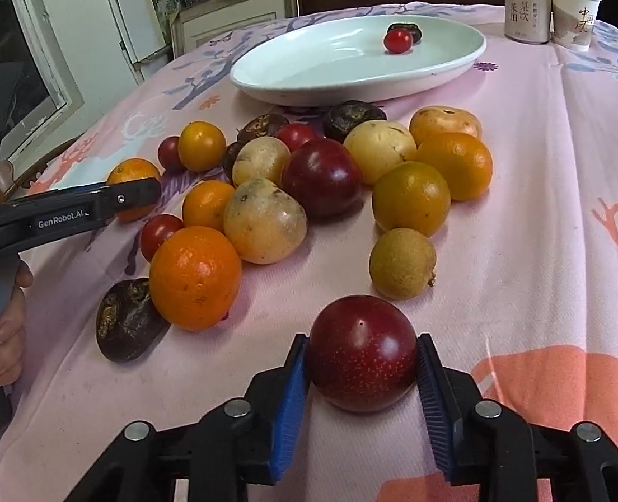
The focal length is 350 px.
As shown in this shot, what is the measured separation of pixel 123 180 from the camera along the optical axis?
0.720ft

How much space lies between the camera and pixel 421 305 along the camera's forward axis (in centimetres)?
13.3

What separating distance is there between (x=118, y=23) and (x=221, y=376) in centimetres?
157.9

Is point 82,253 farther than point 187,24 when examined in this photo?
No

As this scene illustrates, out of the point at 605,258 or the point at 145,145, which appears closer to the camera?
the point at 605,258

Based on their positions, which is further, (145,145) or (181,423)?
(145,145)

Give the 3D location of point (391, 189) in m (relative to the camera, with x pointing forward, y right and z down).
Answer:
(0.146, 0.036, -0.027)

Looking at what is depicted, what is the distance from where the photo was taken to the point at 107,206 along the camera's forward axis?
0.543 feet

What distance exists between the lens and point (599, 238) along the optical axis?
124mm

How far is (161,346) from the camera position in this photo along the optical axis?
0.514ft

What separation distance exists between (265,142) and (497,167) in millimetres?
134

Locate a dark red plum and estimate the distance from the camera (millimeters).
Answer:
(363, 353), 97 millimeters

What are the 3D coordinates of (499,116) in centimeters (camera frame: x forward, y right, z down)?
(21.1, 13.6, -10.1)

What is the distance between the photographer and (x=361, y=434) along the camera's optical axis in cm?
10.7

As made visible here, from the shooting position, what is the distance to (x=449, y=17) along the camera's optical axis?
16.39 inches

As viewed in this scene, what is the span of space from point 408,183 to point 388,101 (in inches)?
5.72

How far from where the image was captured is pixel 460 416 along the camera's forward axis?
0.229 feet

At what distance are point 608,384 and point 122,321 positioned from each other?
0.211 metres
